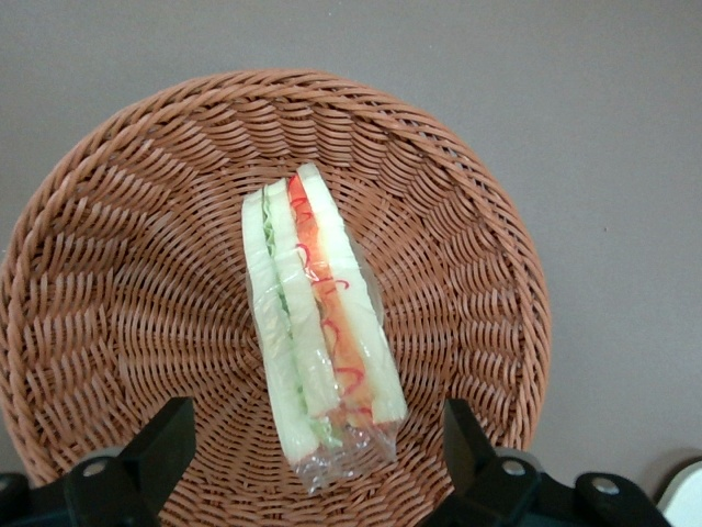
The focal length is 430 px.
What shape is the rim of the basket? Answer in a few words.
Round, roughly circular
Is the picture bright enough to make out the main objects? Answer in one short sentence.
Yes, the lighting is bright enough to see the main objects clearly.
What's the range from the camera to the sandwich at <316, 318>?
0.169 m
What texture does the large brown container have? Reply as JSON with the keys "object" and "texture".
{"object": "basket", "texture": "woven"}
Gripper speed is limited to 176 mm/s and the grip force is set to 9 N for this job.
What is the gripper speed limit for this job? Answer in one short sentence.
The gripper speed limit is 176 mm/s.
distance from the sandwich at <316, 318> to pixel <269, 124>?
0.120 m
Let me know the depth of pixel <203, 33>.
0.258 m
